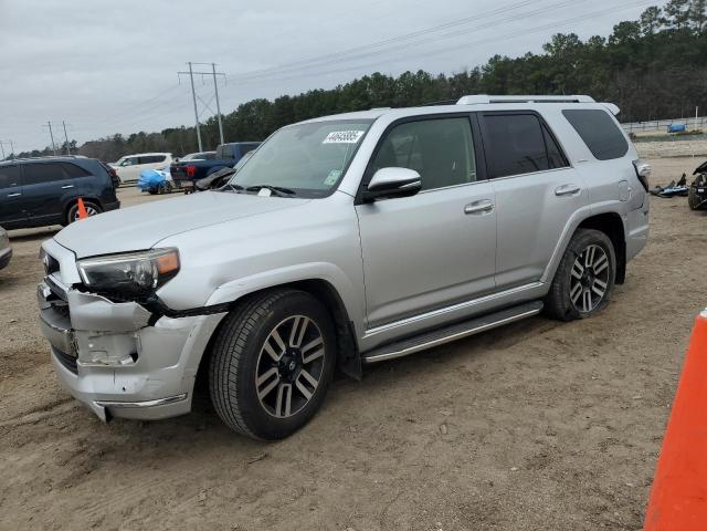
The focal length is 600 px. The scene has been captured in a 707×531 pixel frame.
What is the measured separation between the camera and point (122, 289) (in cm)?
296

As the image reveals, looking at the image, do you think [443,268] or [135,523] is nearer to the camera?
[135,523]

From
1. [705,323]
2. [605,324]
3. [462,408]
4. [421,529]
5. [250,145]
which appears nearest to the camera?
[705,323]

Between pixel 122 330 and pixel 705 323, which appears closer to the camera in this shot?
pixel 705 323

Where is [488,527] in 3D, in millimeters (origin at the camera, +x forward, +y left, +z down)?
(2598, -588, 1136)

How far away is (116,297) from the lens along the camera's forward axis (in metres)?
2.97

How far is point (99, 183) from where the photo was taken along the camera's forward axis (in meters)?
13.4

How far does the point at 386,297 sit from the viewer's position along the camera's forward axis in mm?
3750

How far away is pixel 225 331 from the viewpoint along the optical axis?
3107 mm

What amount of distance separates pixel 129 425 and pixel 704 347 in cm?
320

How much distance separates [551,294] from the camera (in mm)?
4973

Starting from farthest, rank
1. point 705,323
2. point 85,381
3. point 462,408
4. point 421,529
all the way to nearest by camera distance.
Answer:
point 462,408 > point 85,381 > point 421,529 > point 705,323

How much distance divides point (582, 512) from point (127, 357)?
226 centimetres

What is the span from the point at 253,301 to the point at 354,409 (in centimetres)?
106

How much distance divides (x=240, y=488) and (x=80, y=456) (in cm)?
107

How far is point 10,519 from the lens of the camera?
287cm

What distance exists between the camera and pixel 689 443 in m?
2.03

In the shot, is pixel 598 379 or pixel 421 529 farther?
pixel 598 379

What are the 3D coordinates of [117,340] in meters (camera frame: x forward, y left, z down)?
(2.97, 1.17, 0.37)

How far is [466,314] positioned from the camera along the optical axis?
4.24 metres

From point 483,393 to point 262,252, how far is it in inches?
69.1

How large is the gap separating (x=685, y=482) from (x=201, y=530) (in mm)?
1983

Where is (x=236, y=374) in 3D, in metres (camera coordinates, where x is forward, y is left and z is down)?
(3.08, 0.60, 0.56)
